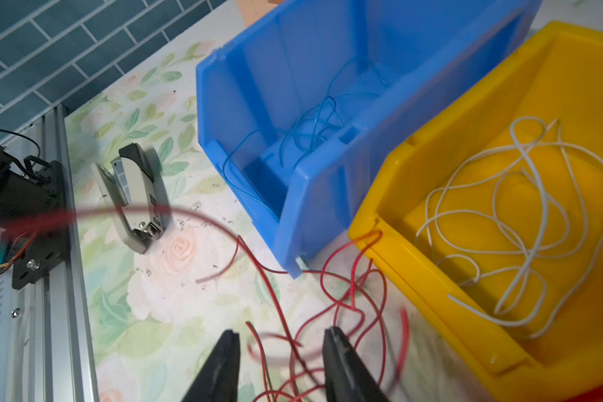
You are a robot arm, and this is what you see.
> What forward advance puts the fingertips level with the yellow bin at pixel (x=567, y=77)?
12.0 centimetres
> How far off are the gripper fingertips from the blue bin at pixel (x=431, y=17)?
26.6 centimetres
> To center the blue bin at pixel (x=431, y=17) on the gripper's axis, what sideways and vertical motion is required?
13.4 centimetres right, then 11.6 centimetres up
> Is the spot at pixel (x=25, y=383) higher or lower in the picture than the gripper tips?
lower
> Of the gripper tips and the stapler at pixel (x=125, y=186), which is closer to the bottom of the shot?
the gripper tips
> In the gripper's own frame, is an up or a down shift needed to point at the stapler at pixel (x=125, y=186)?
down
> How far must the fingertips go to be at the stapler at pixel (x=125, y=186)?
28.0 centimetres
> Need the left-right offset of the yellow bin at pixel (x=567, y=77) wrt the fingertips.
19.0 centimetres right
